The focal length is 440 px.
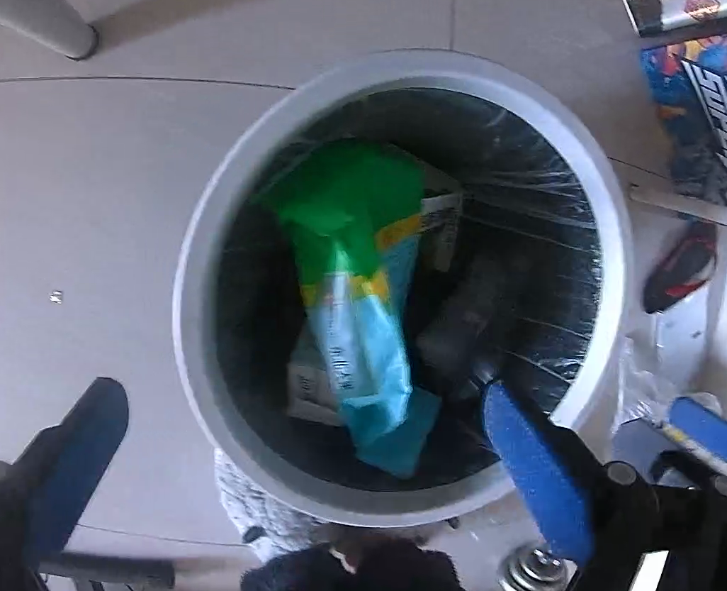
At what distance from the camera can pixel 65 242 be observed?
1.377ft

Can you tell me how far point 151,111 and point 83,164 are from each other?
0.338 feet

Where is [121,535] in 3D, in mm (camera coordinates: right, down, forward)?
(-382, 417, 558)

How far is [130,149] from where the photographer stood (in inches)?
16.22

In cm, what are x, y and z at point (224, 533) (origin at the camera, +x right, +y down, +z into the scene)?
(-20.9, 39.3, 60.0)

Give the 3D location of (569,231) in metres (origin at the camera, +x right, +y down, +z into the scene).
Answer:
(0.138, -0.039, 0.261)

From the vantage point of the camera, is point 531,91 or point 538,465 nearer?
point 538,465

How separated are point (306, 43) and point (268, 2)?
0.07 m

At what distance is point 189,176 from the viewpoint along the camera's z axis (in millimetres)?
440

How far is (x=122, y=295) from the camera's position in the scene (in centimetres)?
45.7

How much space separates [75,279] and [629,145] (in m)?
0.84

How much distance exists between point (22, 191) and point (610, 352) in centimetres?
59.9

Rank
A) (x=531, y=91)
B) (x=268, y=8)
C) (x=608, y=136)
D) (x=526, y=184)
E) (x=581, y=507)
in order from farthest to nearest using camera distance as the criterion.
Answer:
(x=608, y=136) → (x=268, y=8) → (x=526, y=184) → (x=531, y=91) → (x=581, y=507)

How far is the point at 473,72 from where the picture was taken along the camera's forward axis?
205 mm

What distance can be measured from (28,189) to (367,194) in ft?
1.41

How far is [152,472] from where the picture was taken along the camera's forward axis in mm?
537

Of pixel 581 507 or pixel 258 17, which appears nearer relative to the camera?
pixel 581 507

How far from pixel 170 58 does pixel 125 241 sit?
0.22 m

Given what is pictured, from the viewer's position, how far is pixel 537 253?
29.2 centimetres

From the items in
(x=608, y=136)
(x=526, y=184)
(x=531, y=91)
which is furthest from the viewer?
(x=608, y=136)

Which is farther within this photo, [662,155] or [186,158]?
[662,155]

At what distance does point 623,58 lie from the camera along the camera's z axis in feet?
1.78

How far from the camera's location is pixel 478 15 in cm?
46.7
